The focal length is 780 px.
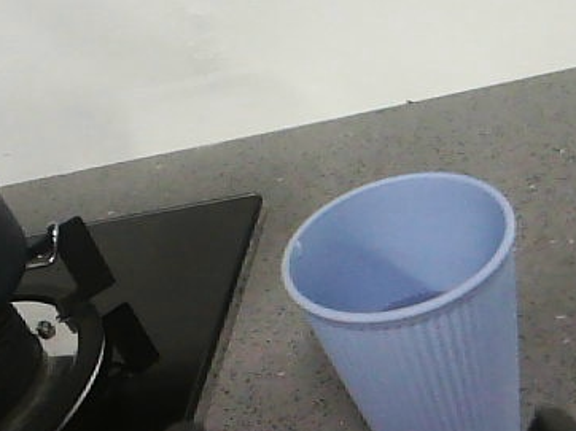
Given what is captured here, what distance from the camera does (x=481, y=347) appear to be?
9.83 inches

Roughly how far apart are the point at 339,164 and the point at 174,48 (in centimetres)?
15.5

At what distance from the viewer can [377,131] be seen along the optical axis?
22.33 inches

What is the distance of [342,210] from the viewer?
0.300 m

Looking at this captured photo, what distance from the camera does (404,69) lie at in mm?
577

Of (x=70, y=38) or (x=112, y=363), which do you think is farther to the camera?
(x=70, y=38)

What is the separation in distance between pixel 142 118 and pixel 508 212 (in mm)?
427

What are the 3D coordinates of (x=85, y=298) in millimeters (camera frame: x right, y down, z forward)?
(-117, 48, 466)

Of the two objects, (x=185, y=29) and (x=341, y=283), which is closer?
(x=341, y=283)

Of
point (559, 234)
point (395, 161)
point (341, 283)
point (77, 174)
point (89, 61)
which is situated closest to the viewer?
point (341, 283)

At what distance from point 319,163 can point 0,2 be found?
254mm

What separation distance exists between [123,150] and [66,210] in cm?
7.1

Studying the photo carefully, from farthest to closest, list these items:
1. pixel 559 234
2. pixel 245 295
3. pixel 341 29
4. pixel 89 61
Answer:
pixel 89 61, pixel 341 29, pixel 245 295, pixel 559 234

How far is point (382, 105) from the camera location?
597 millimetres

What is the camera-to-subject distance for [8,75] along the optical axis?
2.058 ft

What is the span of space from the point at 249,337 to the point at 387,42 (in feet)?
0.846

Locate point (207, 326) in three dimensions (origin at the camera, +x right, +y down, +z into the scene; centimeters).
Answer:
(-4.4, 6.1, 43.0)

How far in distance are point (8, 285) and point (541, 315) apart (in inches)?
10.02

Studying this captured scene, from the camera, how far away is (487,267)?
23.7 centimetres

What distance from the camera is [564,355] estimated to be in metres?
0.336

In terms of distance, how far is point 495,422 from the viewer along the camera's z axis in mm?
276

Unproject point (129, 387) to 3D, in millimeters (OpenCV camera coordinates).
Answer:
(-81, 89, 409)

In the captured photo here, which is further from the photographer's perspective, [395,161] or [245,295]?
[395,161]
